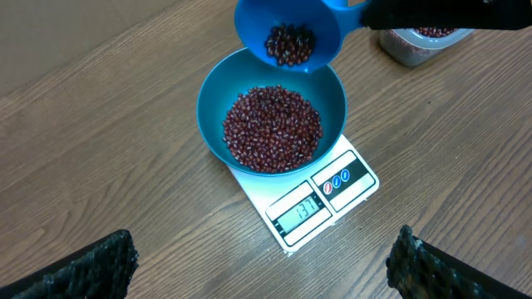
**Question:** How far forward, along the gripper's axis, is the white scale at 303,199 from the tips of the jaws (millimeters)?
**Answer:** 211 millimeters.

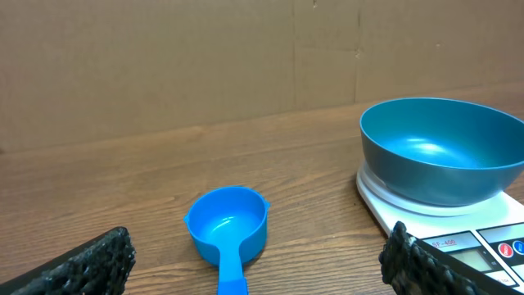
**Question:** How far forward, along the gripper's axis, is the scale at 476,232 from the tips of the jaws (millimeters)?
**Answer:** 131 millimeters.

